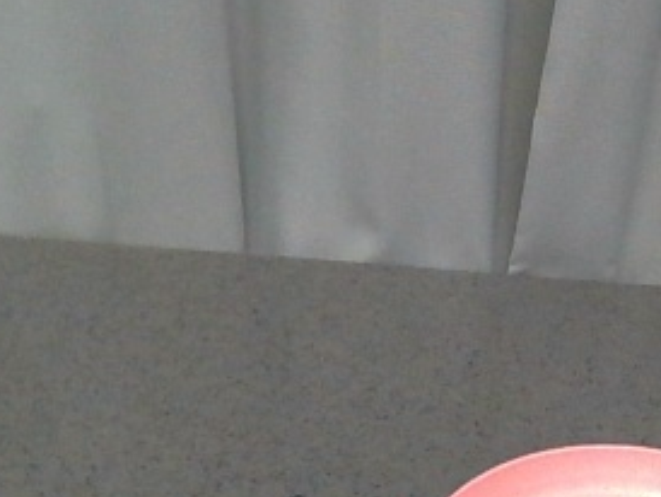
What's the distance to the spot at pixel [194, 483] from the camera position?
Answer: 51.3 cm
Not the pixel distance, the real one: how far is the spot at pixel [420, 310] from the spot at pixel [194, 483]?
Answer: 22.6 cm
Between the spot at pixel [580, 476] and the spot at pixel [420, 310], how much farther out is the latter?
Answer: 19.1 cm
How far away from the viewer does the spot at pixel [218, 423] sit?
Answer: 56.1 cm
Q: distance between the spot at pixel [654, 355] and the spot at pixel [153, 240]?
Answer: 38.2 cm
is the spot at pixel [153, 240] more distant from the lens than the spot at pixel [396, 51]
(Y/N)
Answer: Y
